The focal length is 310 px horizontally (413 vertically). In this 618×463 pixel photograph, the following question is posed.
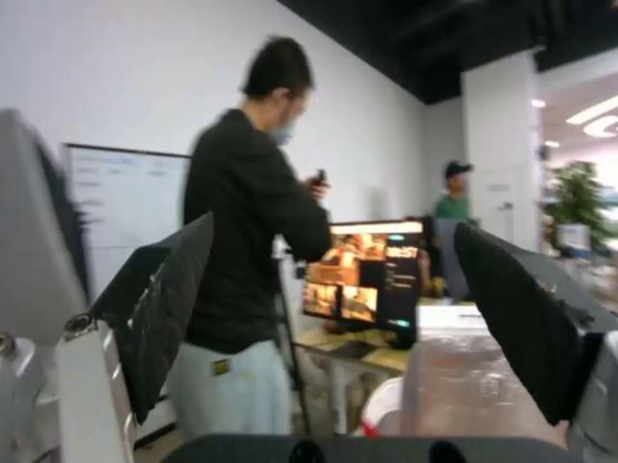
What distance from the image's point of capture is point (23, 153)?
99.8cm

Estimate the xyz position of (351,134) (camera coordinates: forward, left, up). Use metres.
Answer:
(4.504, -0.633, 1.084)

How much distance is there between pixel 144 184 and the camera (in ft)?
7.73

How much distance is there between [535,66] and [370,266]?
5560mm

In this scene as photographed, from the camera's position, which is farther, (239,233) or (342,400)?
(342,400)

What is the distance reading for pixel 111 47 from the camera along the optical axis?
2.37 metres

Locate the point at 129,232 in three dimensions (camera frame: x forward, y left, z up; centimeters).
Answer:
(225.5, 129.4, 1.0)

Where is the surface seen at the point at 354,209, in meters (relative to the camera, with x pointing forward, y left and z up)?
(4.442, -0.660, 0.266)

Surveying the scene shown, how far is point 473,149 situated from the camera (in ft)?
18.08

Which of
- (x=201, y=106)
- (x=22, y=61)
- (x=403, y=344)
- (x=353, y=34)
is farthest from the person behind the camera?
(x=353, y=34)

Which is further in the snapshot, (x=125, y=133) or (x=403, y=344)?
(x=125, y=133)

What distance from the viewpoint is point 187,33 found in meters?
2.83

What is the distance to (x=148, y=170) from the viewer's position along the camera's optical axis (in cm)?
237.9

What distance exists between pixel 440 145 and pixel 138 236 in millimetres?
5460

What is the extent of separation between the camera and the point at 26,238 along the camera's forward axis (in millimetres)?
1078

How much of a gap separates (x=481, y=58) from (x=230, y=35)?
4.50 metres

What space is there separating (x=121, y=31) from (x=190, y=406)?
244.6cm

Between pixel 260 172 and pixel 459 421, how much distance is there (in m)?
0.76

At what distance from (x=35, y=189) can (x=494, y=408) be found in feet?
4.41

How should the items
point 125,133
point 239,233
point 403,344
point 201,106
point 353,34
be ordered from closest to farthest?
point 239,233, point 403,344, point 125,133, point 201,106, point 353,34

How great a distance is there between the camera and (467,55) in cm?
550.5

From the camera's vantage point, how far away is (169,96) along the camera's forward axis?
2.67m
